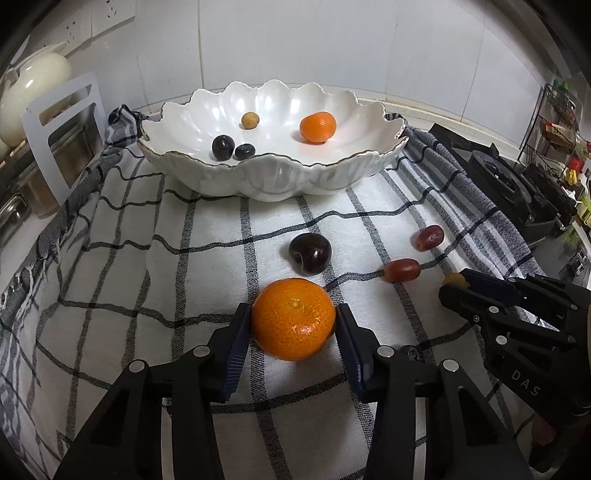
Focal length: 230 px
depth of the point at (207, 256): 161 mm
spatial distance the point at (146, 262) to the point at (207, 256): 53 mm
distance the point at (405, 289) to the point at (126, 229): 249 mm
camera depth of the point at (126, 229): 175 mm
the point at (238, 106) camera range: 286 mm
